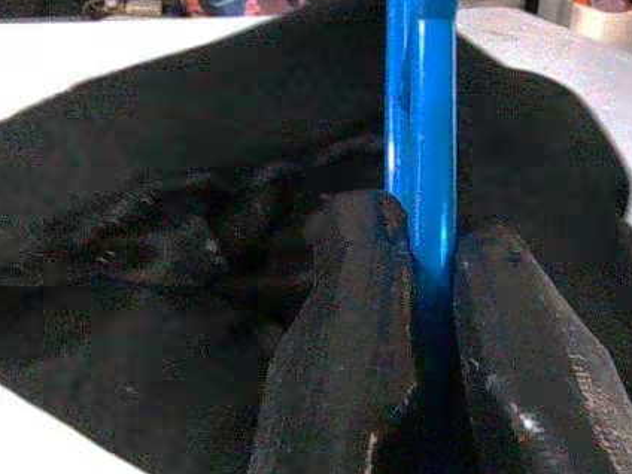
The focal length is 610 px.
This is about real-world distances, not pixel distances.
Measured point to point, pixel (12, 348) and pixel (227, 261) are three inches apart.
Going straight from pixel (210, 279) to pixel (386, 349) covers five inches.
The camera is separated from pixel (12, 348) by eight inches.
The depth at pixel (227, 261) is seven inches.
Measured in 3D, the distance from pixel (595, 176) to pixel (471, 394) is five inches.
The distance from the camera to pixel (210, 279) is seven inches.
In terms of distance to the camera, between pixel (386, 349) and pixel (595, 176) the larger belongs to pixel (595, 176).
